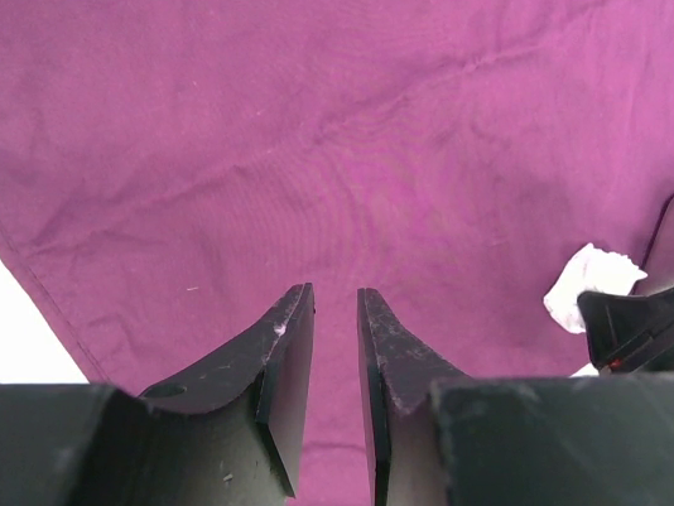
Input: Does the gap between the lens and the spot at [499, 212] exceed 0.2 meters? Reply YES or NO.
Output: YES
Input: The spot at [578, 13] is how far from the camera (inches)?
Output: Approx. 14.6 inches
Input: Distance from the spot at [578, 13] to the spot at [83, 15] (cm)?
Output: Approx. 34.5 centimeters
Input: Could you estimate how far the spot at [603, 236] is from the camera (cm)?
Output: Approx. 43.6 centimeters
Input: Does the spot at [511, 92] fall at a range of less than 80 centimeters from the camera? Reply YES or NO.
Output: YES
